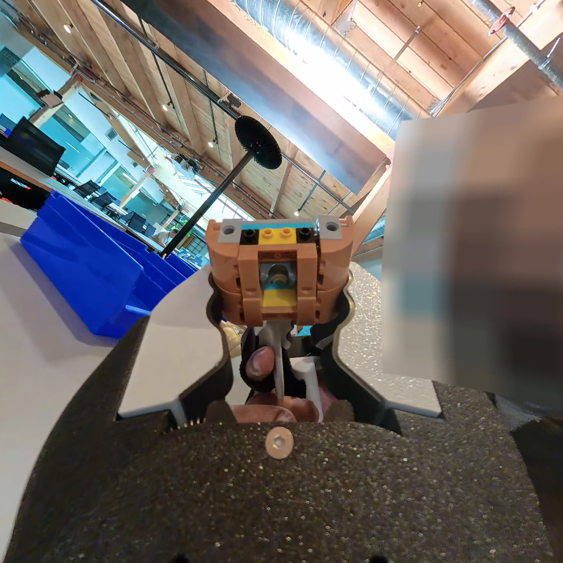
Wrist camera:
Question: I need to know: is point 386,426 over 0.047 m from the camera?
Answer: Yes.

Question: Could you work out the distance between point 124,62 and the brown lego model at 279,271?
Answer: 7.07 m.

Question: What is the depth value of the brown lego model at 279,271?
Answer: 0.11 m.

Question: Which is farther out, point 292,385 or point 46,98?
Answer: Point 46,98.

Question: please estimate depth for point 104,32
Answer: 4.22 m.

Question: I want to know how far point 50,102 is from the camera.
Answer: 4.20 m.

